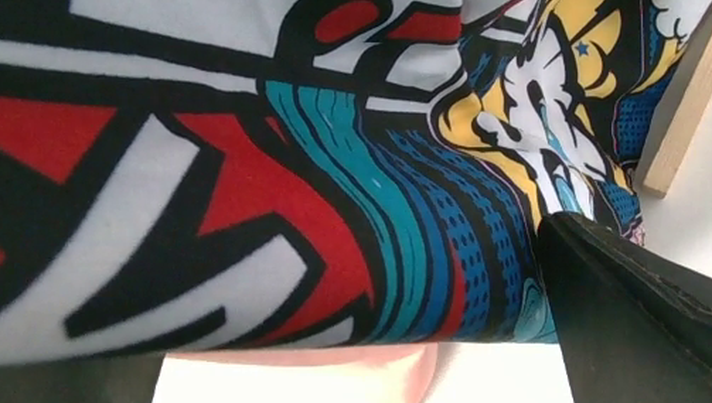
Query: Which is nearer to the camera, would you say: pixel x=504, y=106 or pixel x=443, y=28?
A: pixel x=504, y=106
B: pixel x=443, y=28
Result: B: pixel x=443, y=28
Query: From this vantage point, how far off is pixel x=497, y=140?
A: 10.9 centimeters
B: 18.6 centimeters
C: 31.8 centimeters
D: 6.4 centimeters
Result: B: 18.6 centimeters
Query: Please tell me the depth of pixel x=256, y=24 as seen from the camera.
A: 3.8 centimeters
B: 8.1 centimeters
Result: B: 8.1 centimeters
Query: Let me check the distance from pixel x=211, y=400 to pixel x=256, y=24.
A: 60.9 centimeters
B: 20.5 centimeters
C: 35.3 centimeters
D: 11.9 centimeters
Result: C: 35.3 centimeters
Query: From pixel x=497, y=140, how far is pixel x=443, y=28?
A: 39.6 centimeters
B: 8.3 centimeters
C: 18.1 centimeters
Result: B: 8.3 centimeters
